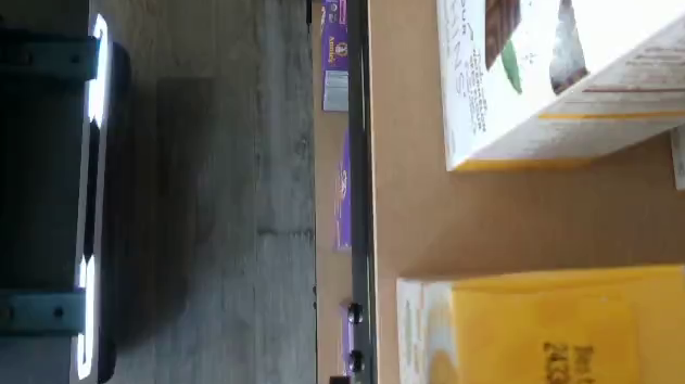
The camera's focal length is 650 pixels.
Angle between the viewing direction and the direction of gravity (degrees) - 8°
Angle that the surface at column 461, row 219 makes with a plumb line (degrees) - 90°
